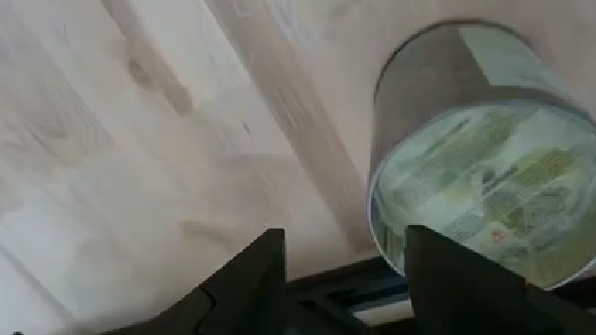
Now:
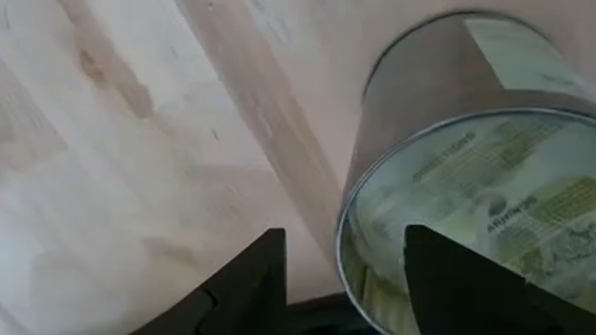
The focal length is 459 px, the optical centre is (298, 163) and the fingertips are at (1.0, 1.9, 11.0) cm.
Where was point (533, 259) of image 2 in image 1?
[516, 216]
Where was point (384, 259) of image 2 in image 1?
[399, 221]
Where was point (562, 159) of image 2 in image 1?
[536, 136]
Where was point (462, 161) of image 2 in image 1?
[461, 141]
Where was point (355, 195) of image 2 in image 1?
[380, 172]
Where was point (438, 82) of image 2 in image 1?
[439, 80]
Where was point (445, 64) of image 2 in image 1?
[444, 65]
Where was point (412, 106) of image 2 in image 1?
[423, 97]
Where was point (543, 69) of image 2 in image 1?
[519, 68]
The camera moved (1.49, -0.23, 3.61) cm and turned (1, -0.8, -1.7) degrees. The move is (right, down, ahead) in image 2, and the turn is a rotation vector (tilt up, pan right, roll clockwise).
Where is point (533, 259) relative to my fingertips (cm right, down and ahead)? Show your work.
In image 1: (516, 216)
Lens distortion: small
With the camera's turn undone = (516, 216) rotated by (-1, 0.8, 1.7) degrees = (523, 231)
Parallax in y = 231 - 259 = -28 px
Pixels from centre = 231 - 163 = 68 px
Depth = (focal length × move down - pixels from centre × move ahead) / parallax = (459 × (-0.23) - 68 × 3.61) / (-28) = (-105.57 - 245.48) / (-28) = -351.05 / (-28) = 12.5 cm
Right of the camera = (x - centre x) × depth / focal length = (533 - 298) × 12.5 / 459 = 6.4 cm
Down from the camera = (y - centre y) × depth / focal length = (259 - 163) × 12.5 / 459 = 2.6 cm
From the fingertips = (right, down, depth) - fingertips = (6.4, 2.6, 12.5) - (1.0, 1.9, 11.0) = (5.4, 0.7, 1.5) cm
If I closed now, would that point be between the fingertips? no
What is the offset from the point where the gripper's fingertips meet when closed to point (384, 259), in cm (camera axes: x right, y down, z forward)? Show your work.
In image 1: (399, 221)
Lens distortion: small
With the camera's turn undone = (399, 221) rotated by (-1, 0.8, 1.7) degrees = (404, 232)
Parallax in y = 232 - 259 = -27 px
Pixels from centre = 232 - 163 = 69 px
Depth = (focal length × move down - pixels from centre × move ahead) / parallax = (459 × (-0.23) - 69 × 3.61) / (-27) = (-105.57 - 249.09) / (-27) = -354.66 / (-27) = 13.1 cm
Right of the camera = (x - centre x) × depth / focal length = (384 - 298) × 13.1 / 459 = 2.5 cm
Down from the camera = (y - centre y) × depth / focal length = (259 - 163) × 13.1 / 459 = 2.7 cm
From the fingertips = (right, down, depth) - fingertips = (2.5, 2.7, 13.1) - (1.0, 1.9, 11.0) = (1.5, 0.8, 2.1) cm
If I closed now, would that point be between the fingertips? no
